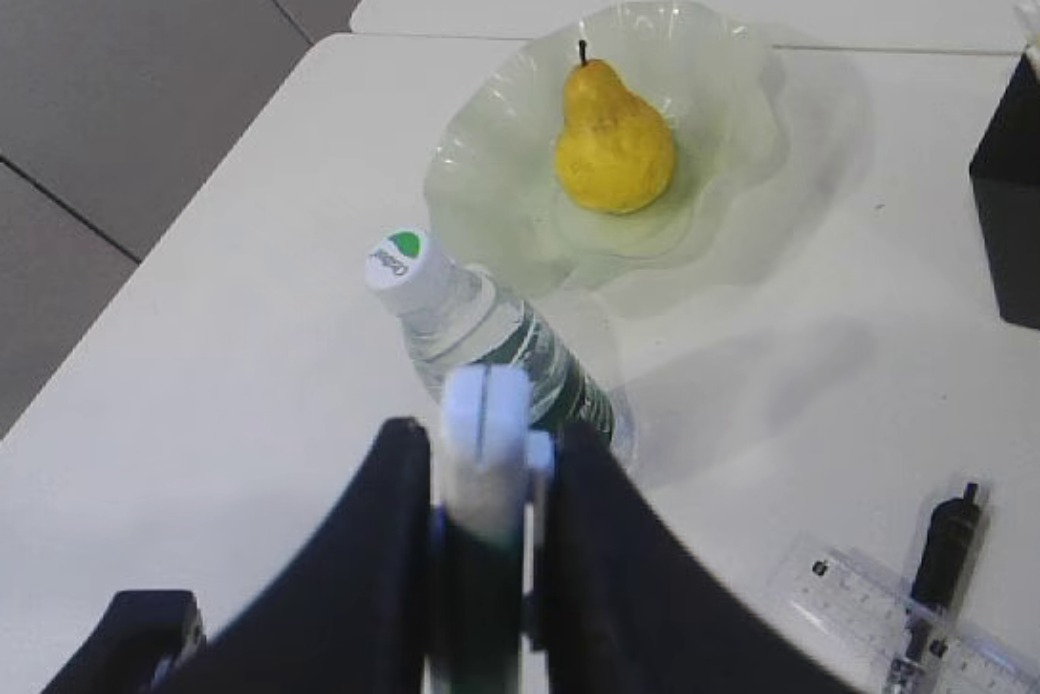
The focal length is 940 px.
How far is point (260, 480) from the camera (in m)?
0.597
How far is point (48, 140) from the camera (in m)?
1.195
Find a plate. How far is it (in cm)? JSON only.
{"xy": [501, 216], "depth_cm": 59.9}
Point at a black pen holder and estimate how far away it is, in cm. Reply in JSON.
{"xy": [1037, 209], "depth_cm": 34.1}
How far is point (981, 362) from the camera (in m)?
0.410
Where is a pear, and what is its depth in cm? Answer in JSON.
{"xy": [616, 142], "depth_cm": 52.4}
